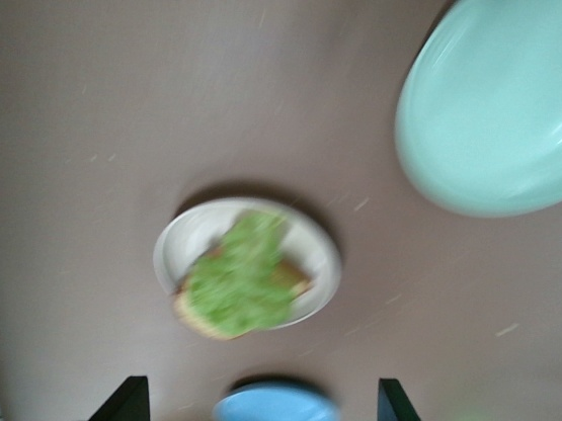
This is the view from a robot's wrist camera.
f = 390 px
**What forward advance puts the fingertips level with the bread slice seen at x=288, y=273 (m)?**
That'd be 0.283 m.

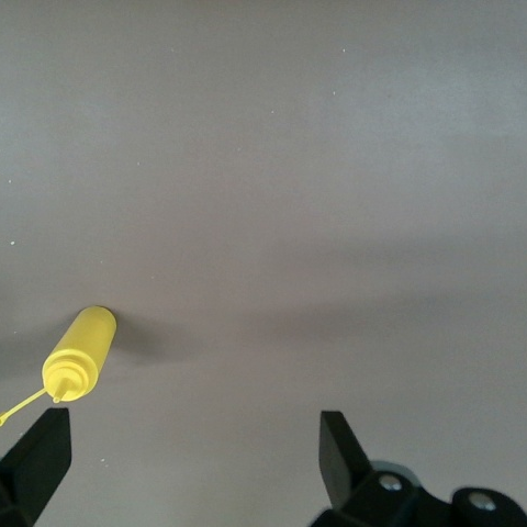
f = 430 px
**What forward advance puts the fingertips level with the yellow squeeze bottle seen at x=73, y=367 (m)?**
That'd be 0.196 m.

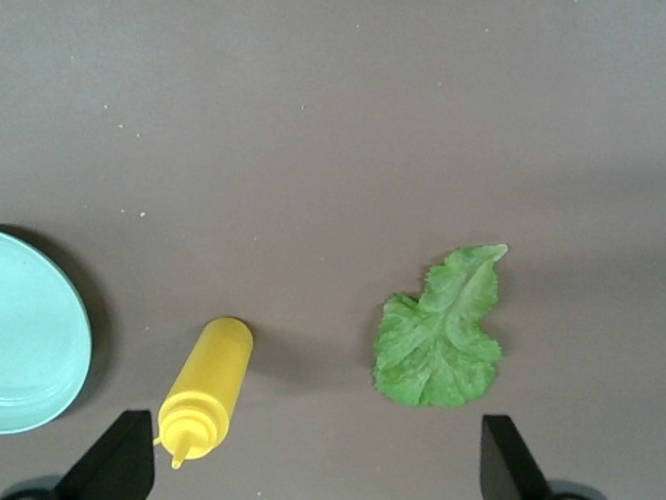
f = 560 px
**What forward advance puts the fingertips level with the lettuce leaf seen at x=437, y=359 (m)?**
That'd be 0.326 m.

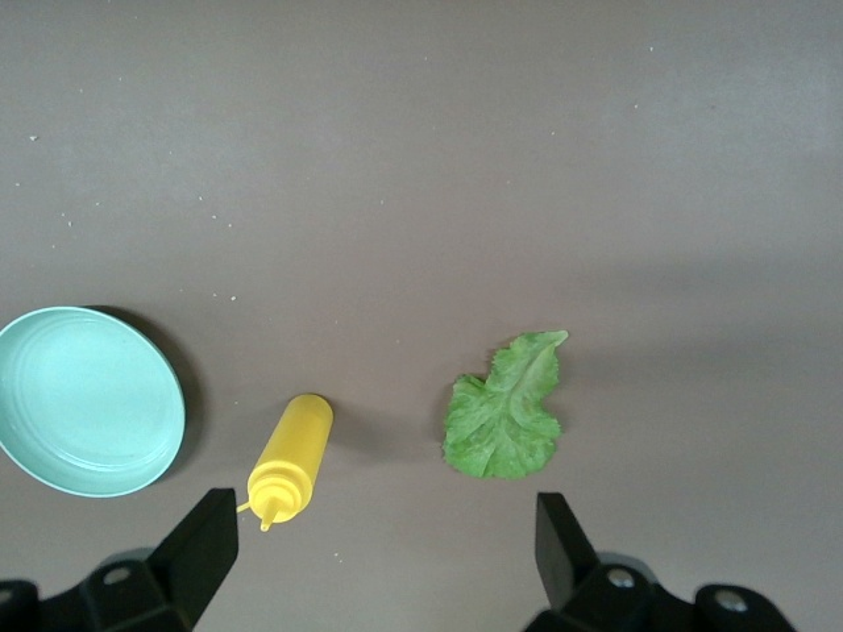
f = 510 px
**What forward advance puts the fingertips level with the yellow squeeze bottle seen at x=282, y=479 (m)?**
That'd be 0.186 m.

